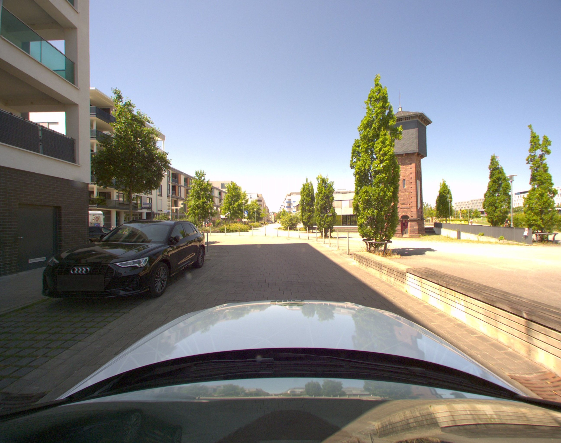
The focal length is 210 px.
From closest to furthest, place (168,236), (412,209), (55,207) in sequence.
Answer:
(168,236)
(55,207)
(412,209)

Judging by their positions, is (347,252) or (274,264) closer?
(274,264)

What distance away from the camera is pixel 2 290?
4.47m

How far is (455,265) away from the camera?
7.26 metres

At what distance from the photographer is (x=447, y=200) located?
3588 centimetres

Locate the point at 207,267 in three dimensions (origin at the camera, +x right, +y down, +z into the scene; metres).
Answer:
(-2.65, 1.61, 7.22)

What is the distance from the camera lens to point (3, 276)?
5629 mm

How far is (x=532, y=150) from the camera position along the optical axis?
12.9 meters

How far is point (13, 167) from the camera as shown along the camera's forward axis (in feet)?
19.4

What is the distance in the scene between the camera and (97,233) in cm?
424

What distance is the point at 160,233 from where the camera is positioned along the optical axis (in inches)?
249

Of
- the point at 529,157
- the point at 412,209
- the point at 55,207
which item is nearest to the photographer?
the point at 55,207

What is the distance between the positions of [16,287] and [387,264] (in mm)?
8632

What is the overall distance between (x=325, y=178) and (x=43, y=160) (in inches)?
641

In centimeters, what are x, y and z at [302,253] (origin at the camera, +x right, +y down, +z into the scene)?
(83, 151, 956)

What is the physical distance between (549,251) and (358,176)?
9.86 metres

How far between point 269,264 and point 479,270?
6574mm

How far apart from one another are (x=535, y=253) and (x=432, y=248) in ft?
12.3

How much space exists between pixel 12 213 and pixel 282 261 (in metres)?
7.96

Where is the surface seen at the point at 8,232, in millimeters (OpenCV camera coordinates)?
(-7634, 340, 5808)

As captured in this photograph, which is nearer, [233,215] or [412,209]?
[412,209]

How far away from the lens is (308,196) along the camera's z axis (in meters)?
26.2

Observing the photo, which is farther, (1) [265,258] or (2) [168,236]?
(1) [265,258]
